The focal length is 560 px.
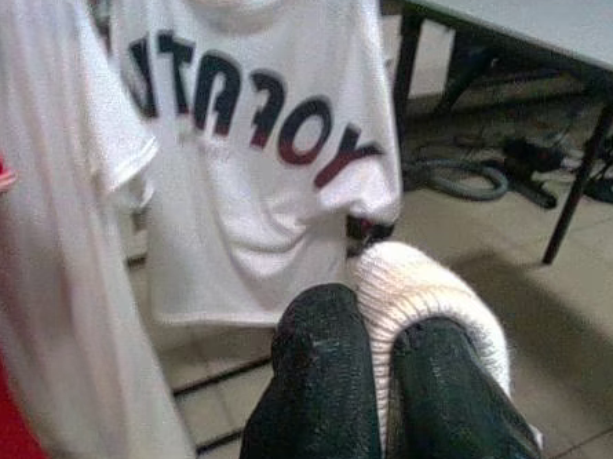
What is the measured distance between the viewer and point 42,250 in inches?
25.32

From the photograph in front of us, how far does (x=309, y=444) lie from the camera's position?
0.197 feet

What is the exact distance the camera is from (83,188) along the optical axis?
58.4cm

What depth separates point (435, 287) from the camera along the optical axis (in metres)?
0.079

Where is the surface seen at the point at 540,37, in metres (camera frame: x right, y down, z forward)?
(0.257, -0.209, 0.626)

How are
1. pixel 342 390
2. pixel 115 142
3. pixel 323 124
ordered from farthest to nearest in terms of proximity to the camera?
1. pixel 323 124
2. pixel 115 142
3. pixel 342 390

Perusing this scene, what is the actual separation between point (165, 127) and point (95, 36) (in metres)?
0.252

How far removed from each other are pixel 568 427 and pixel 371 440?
1085mm

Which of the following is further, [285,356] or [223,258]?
[223,258]

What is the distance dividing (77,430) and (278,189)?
46.4cm

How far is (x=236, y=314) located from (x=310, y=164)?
0.999 ft

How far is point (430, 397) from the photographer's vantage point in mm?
65

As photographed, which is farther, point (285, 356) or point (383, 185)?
point (383, 185)

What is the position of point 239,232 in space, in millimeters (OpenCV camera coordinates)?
(-96, 6, 813)

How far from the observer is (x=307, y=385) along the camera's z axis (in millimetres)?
67

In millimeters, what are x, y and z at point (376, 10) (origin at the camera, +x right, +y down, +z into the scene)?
(76, -235, 623)

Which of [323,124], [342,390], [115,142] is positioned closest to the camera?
[342,390]

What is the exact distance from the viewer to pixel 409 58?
0.875 metres

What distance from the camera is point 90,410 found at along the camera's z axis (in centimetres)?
79.0

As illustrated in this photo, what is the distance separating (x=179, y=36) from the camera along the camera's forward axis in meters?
0.708

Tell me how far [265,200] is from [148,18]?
0.873 feet

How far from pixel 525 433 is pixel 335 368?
0.024 meters

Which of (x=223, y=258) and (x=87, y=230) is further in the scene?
(x=223, y=258)
